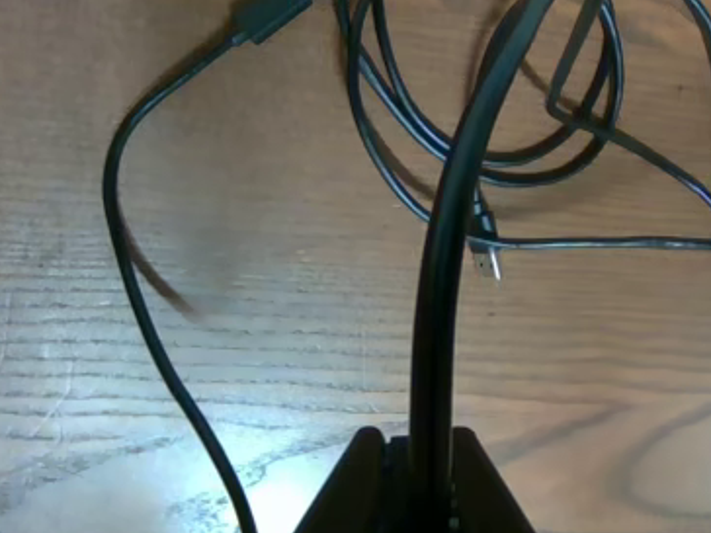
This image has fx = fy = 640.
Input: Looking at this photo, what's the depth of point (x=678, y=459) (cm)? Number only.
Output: 33.8
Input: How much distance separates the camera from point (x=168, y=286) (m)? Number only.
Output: 0.253
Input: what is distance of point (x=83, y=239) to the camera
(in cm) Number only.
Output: 24.2
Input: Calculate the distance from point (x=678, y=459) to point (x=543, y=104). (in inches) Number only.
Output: 8.3
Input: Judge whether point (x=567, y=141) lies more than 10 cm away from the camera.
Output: Yes
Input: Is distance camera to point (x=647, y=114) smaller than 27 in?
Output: Yes
